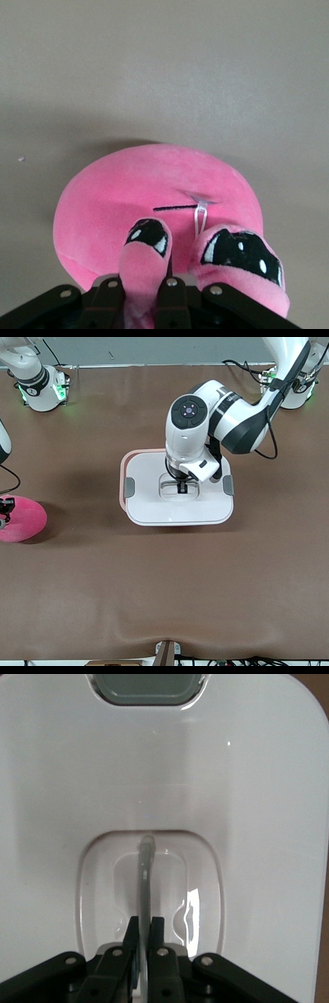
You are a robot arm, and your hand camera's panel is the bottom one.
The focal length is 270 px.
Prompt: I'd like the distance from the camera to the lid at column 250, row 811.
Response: Around 16.9 centimetres.

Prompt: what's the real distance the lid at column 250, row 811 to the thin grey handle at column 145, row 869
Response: Around 7.6 centimetres.

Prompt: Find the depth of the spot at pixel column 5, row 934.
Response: Around 17.6 centimetres.

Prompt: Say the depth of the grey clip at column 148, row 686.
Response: Around 15.4 centimetres.

